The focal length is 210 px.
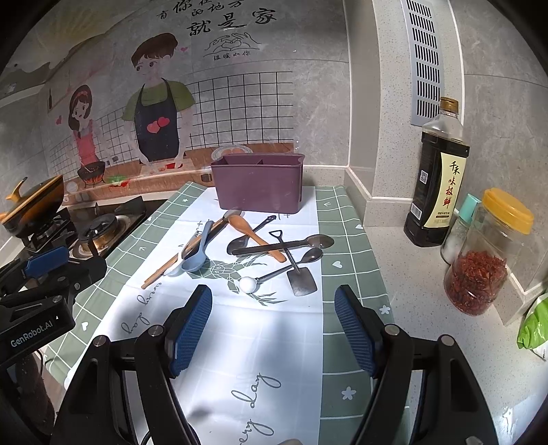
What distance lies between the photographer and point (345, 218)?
0.397 meters

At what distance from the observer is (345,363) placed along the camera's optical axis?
173 millimetres

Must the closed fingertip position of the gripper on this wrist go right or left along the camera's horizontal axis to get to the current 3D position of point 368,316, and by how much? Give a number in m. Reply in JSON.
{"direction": "right", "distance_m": 0.040}

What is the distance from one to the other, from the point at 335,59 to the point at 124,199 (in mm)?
764

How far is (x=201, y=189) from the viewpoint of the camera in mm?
559

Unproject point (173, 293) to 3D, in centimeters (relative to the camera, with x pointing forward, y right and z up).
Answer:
(26.4, -14.0, -8.5)

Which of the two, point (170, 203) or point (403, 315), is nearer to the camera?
point (403, 315)

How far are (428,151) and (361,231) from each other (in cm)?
18.7

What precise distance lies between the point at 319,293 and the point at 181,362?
0.701 feet

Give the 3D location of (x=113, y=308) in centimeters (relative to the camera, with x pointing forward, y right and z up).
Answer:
(23.0, -23.7, -11.2)

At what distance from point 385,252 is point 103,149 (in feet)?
2.926

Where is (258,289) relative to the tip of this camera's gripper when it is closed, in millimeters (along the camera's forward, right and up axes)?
(142, -21, -38)

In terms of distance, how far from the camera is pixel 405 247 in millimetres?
322

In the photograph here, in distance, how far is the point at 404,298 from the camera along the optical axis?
23.3cm

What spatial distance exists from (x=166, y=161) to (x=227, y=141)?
0.677 feet

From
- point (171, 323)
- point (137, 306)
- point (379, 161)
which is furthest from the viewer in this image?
point (379, 161)

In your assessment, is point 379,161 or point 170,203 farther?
point 170,203

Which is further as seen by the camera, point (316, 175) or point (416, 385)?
point (316, 175)

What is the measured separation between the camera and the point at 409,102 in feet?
0.826

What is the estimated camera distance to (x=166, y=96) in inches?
17.34

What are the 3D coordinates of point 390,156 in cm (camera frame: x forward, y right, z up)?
(31.4, 20.9, 13.5)

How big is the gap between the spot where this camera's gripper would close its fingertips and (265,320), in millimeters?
119

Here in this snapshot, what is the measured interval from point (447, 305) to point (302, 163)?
0.350 m

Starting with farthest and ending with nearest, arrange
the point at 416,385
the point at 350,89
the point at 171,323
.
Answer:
1. the point at 350,89
2. the point at 416,385
3. the point at 171,323

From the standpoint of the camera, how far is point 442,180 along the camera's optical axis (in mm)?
243

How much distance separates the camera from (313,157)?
522 mm

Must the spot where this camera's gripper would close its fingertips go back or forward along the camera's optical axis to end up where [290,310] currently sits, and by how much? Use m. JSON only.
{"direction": "forward", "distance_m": 0.108}
